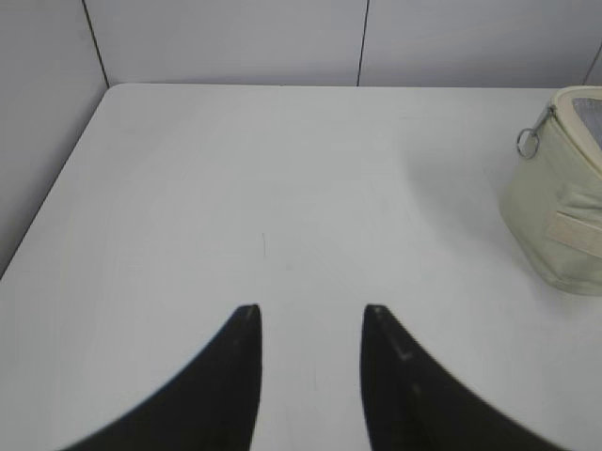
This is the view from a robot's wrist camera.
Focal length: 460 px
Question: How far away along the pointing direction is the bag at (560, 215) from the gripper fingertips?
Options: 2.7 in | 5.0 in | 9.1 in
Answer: 9.1 in

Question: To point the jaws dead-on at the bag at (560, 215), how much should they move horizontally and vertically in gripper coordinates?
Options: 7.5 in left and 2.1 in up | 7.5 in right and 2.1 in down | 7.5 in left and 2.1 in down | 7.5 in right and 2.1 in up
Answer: 7.5 in right and 2.1 in down

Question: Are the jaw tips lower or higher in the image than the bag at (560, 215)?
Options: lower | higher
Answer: lower

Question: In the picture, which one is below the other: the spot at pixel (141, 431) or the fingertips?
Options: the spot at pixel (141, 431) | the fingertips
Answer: the spot at pixel (141, 431)

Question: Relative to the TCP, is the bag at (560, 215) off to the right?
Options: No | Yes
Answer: Yes

